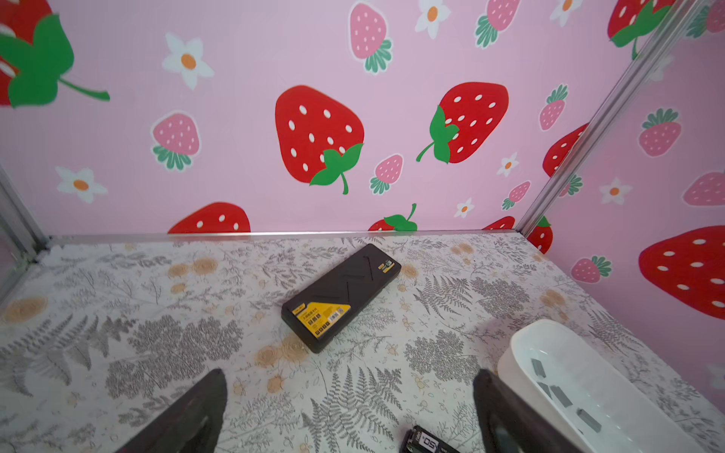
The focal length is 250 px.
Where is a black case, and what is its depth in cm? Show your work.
Pixel: (351, 285)
Edge pixels: (324, 275), (359, 311)
Size in the image = sqrt((359 - 324)**2 + (311 - 275)**2) = 50 px
True size ~ 8.9 cm
Distance from the camera = focal length * true size / size in the image = 250 * 8.9 / 50 = 44.5 cm
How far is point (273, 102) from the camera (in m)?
0.436
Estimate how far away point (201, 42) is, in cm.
36.4
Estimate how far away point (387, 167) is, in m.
0.577
